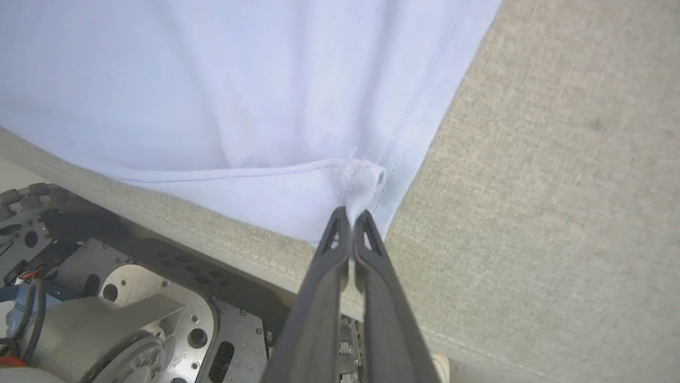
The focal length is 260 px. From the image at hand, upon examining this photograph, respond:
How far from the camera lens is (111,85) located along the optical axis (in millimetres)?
154

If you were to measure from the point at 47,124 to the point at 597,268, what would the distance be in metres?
0.328

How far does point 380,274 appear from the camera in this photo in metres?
0.073

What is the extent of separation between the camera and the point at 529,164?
12.9cm

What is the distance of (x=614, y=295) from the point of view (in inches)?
5.01

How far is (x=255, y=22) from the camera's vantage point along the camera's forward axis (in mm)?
139

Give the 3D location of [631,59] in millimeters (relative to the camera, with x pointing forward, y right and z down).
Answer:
(128, 151, -69)

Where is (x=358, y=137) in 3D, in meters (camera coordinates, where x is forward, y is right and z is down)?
(0.134, 0.010, -0.027)

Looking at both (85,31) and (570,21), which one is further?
(85,31)

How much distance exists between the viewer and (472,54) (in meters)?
0.130

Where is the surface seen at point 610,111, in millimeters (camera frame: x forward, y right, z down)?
(128, 137, -40)

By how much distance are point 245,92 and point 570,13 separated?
175 millimetres

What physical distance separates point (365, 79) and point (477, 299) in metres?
0.124

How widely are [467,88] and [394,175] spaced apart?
57mm

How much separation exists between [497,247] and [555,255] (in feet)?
0.098

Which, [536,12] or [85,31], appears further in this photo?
[85,31]

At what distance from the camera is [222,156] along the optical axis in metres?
0.148

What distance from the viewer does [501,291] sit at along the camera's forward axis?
0.428 feet

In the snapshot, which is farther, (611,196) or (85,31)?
(85,31)

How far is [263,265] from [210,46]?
0.411 ft

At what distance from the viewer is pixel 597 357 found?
0.129m
